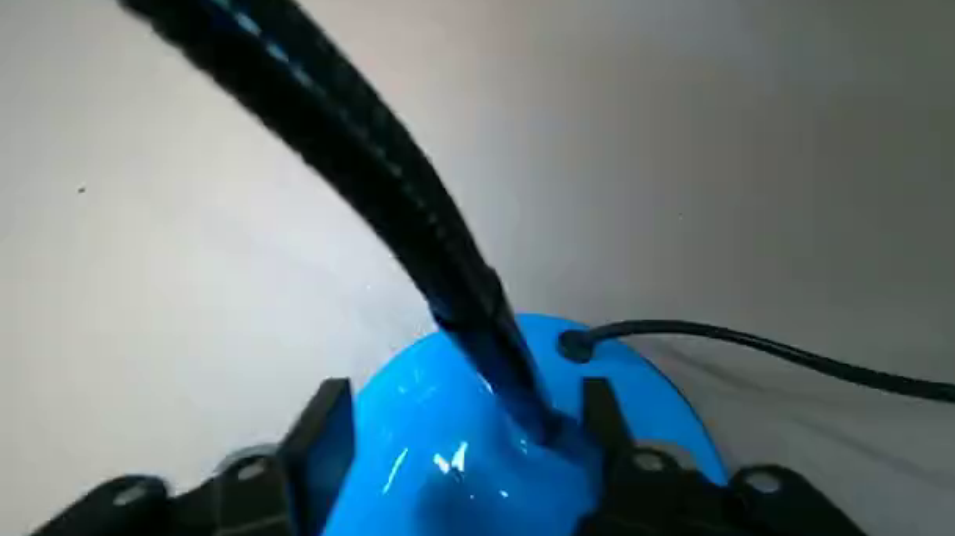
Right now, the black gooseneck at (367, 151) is 0.11 metres from the gripper tips.
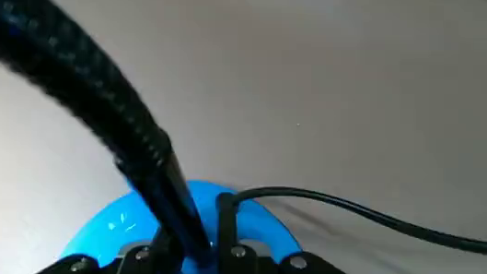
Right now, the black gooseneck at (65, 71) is 0.12 metres from the gripper tips.
